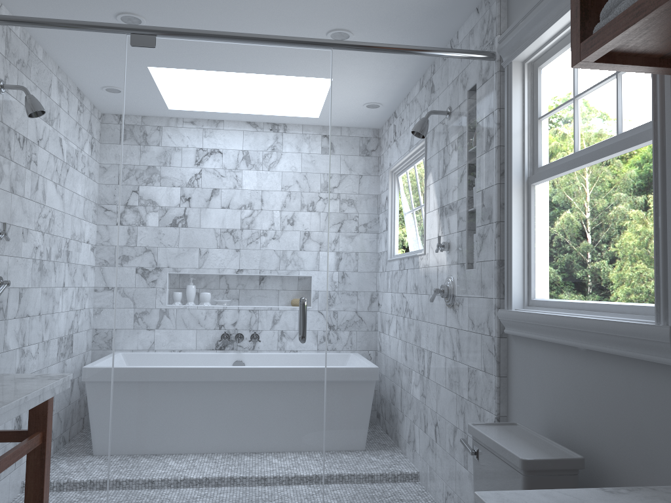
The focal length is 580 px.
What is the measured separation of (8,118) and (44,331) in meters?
2.16

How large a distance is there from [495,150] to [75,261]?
488 centimetres

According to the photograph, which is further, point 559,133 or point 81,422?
point 559,133

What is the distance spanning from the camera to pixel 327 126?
761 cm

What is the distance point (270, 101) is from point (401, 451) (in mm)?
4491

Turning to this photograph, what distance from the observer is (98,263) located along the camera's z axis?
642cm

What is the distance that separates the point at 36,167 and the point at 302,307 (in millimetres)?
4650

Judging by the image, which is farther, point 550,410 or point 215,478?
point 215,478

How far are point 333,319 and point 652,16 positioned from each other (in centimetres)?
561

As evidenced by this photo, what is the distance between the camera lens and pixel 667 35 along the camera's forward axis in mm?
1167

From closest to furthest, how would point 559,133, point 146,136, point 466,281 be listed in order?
point 466,281
point 146,136
point 559,133

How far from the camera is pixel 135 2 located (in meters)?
2.77

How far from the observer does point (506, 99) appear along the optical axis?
7.98 feet

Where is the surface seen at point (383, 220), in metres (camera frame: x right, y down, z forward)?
(0.58, -0.38, 7.10)

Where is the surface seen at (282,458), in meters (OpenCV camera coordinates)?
(-0.46, 1.80, 5.05)

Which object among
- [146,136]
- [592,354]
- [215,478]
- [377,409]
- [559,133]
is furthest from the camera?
[559,133]

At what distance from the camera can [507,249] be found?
2.39m

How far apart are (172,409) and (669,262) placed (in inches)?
179

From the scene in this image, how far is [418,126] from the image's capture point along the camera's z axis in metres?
6.29

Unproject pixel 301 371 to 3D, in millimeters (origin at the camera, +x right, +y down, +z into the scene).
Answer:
(-315, 1124, 5431)

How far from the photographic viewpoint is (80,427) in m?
5.66

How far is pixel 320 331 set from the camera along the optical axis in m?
6.41

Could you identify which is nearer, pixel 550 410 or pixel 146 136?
pixel 550 410
